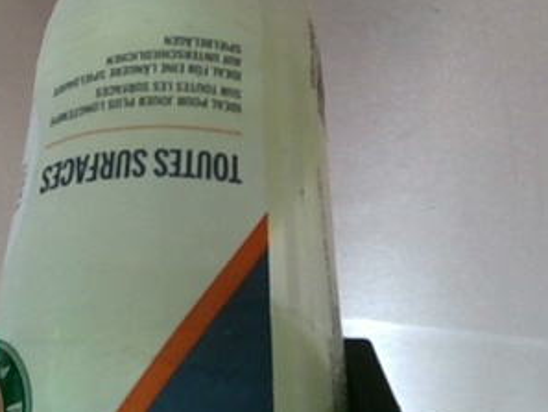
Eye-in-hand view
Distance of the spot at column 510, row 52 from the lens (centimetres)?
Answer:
Relative to the camera, the spot at column 510, row 52 sits at a depth of 26.6 centimetres.
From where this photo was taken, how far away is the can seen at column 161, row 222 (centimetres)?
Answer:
The distance between the lens and the can seen at column 161, row 222 is 12.4 centimetres.
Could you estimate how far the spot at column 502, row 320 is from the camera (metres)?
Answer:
The estimated depth of the spot at column 502, row 320 from the camera is 0.532 metres.
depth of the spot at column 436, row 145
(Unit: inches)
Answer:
The depth of the spot at column 436, row 145 is 12.9 inches.
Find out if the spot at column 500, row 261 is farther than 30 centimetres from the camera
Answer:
Yes.
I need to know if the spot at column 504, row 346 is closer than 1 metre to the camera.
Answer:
Yes.
